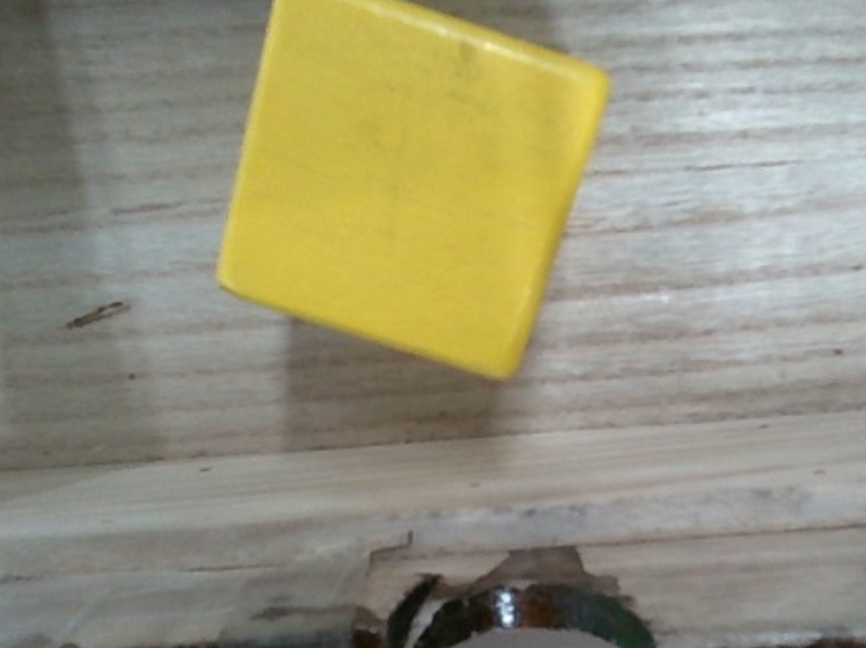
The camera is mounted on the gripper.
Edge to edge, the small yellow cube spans 2 inches.
